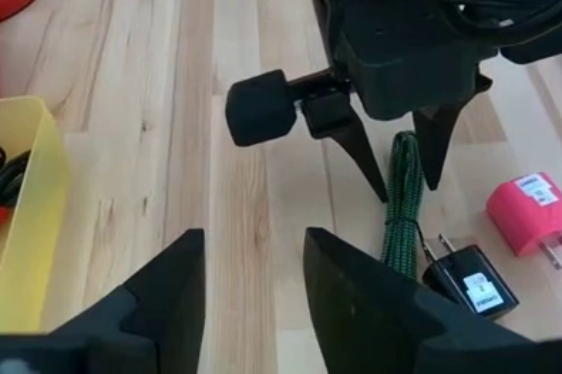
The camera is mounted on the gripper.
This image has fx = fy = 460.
Q1. How far must I translate sideways so my jaws align with the pink charger plug at pixel x=537, y=219?
1. 0.179 metres to the left
2. 0.179 metres to the right
A1. 2

Q2. Along the approach axis only, how far from the fingertips to the pink charger plug at pixel x=537, y=219?
1. 0.147 metres
2. 0.459 metres
3. 0.810 metres
4. 0.260 metres
A2. 1

